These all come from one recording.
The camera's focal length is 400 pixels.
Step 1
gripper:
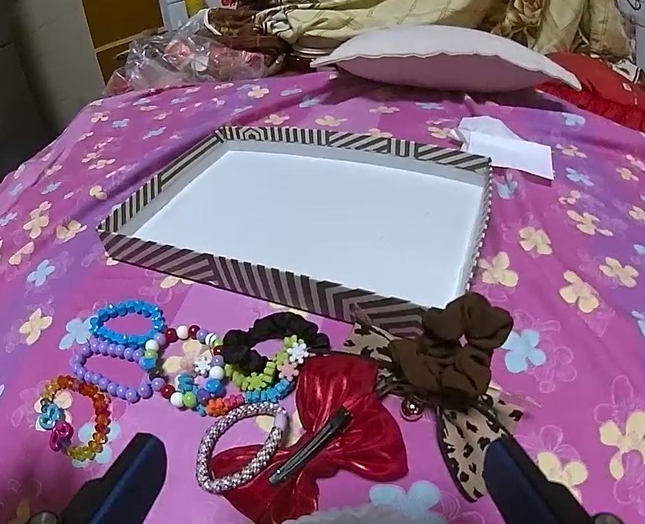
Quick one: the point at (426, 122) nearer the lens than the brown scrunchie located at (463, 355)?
no
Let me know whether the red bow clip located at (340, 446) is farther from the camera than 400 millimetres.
no
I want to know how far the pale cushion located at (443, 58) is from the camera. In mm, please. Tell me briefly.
540 millimetres or so.
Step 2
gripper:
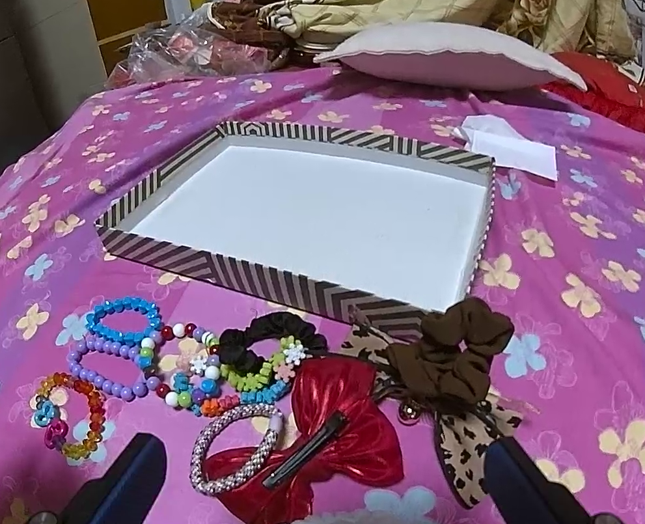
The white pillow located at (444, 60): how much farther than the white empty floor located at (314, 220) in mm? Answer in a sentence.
The white pillow located at (444, 60) sits 179 millimetres further back.
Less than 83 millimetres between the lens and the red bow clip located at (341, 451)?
no
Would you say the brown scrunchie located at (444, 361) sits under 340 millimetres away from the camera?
yes
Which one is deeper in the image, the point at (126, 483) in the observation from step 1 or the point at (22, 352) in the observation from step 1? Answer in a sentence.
The point at (22, 352) in the observation from step 1 is further.
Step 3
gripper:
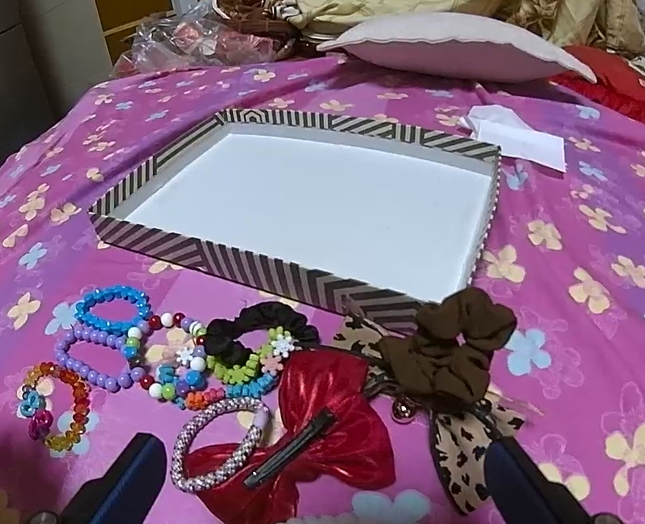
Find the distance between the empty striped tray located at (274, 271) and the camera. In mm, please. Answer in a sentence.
The depth is 256 millimetres.
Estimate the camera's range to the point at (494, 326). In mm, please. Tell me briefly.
Roughly 153 millimetres.
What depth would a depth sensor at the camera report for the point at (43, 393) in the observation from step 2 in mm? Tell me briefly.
237 millimetres, roughly.
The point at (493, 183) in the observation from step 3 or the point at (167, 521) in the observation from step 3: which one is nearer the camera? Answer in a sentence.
The nearer one is the point at (167, 521) in the observation from step 3.
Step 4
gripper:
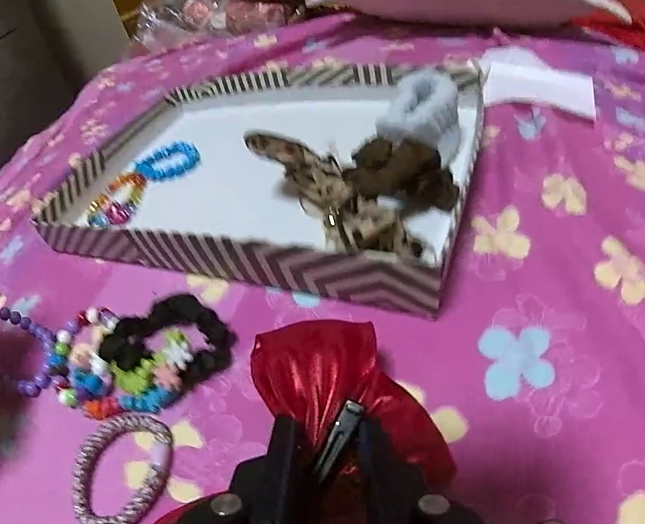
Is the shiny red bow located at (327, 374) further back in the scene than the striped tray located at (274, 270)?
no
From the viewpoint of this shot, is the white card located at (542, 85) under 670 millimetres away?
yes
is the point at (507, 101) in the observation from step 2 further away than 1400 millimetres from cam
no
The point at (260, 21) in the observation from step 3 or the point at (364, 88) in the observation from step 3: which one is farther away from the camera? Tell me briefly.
Probably the point at (260, 21) in the observation from step 3.
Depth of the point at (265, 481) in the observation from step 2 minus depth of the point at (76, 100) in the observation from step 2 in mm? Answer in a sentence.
Depth difference is -1274 millimetres.
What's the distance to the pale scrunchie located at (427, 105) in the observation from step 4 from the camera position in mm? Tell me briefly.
232 millimetres from the camera.
